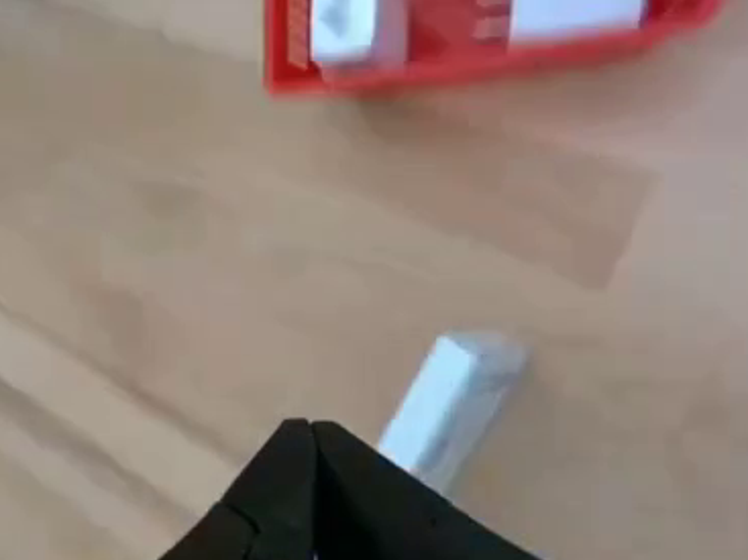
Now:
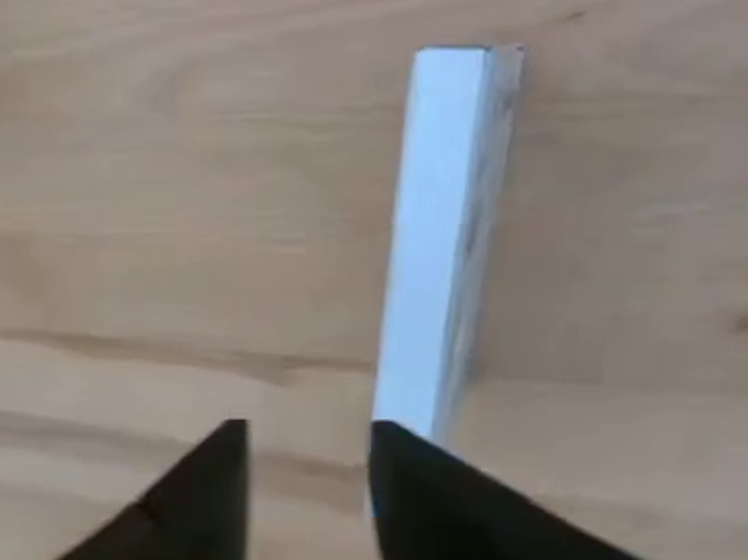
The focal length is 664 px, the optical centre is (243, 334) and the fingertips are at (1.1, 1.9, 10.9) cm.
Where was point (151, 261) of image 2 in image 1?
[224, 365]
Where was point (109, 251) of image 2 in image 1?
[198, 344]
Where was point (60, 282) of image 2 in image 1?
[153, 348]
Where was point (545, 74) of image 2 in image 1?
[541, 370]
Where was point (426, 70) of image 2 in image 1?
[439, 351]
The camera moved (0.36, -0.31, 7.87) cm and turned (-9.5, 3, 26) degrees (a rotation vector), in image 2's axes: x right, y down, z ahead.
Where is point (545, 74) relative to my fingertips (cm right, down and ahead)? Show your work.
Same point in image 1: (541, 370)
Lens distortion: small
Without the rotation = (541, 370) rotated by (9.5, -3, -26) degrees = (468, 137)
Disparity in x = 468 − 545 = -77 px
Pixels from centre = 468 − 243 = 225 px
Depth = (focal length × move right − pixels from centre × move ahead) ÷ disparity = (664 × 0.36 − 225 × 7.87) ÷ (-77) = (239.04 − 1770.75) ÷ (-77) = -1531.71 ÷ (-77) = 19.9 cm
Right of the camera = (x − centre x) × depth ÷ focal length = (545 − 243) × 19.9 ÷ 664 = 9.1 cm
Down from the camera = (y − centre y) × depth ÷ focal length = (74 − 334) × 19.9 ÷ 664 = -7.8 cm
From the fingertips = (right, down, depth) − fingertips = (9.1, -7.8, 19.9) − (1.1, 1.9, 10.9) = (8.0, -9.7, 9.0) cm
Between the fingers? no
